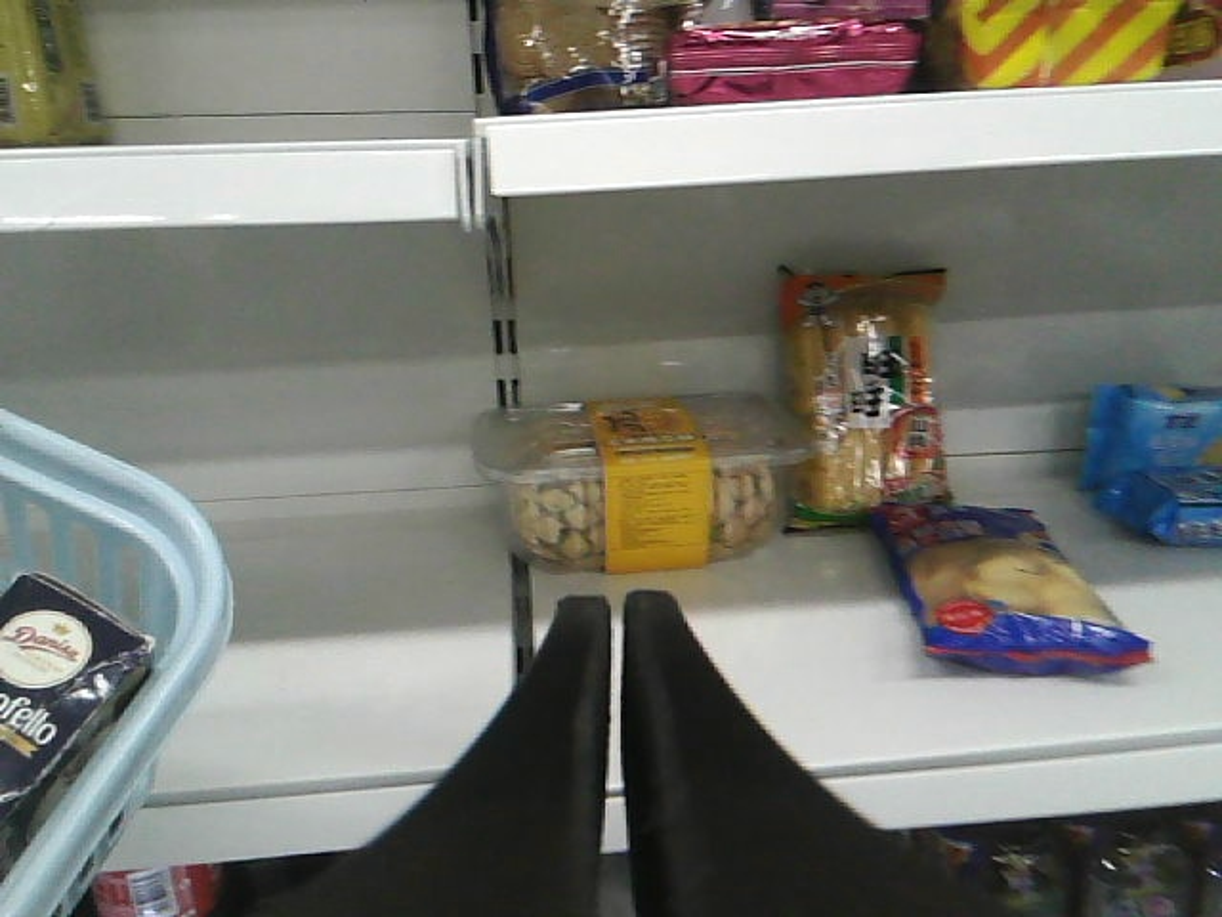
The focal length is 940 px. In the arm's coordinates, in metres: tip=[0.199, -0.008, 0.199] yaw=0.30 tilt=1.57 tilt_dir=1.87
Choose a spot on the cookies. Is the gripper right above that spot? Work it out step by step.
Cookies: pixel (56, 692)
Going straight down, the gripper lands: below the image
Error right in the image ~ -0.146 m
Error up in the image ~ 0.108 m
Image right, in the arm's axes = (cos(yaw), sin(yaw)) = (cos(0.30), sin(0.30)) = (0.955, 0.296)
Image up, in the arm's axes = (-sin(yaw), cos(yaw)) = (-0.296, 0.955)
Move = error right * image right + error up * image up = -0.146 * (0.955, 0.296) + 0.108 * (-0.296, 0.955) = (-0.171, 0.060) m
New position = tip + move = (0.199, -0.008) + (-0.171, 0.060) = (0.028, 0.052) m
Length of the move = sqrt((-0.171)**2 + 0.060**2) = 0.181 m
Lined up (within 0.02 m)? 0.181 >= 0.02, so no
